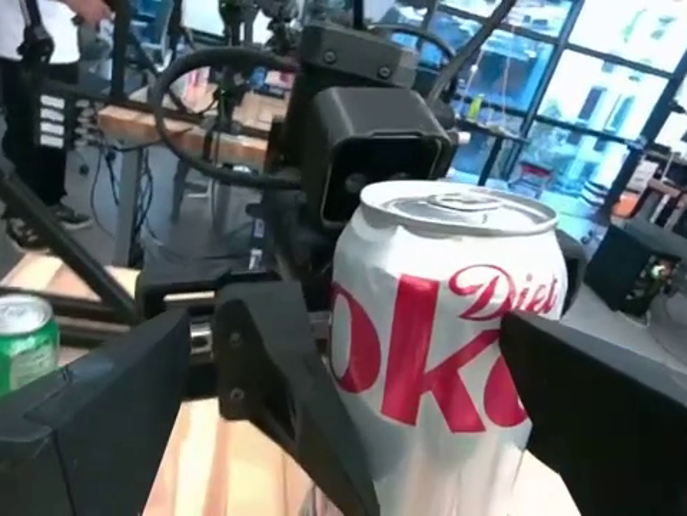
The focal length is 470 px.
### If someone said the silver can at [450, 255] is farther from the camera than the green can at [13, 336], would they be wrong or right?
Wrong.

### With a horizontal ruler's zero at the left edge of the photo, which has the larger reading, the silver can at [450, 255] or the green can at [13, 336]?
The silver can.

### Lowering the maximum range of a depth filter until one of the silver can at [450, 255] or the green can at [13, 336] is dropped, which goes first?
The green can.

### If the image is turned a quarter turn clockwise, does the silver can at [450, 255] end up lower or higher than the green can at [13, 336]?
Lower.

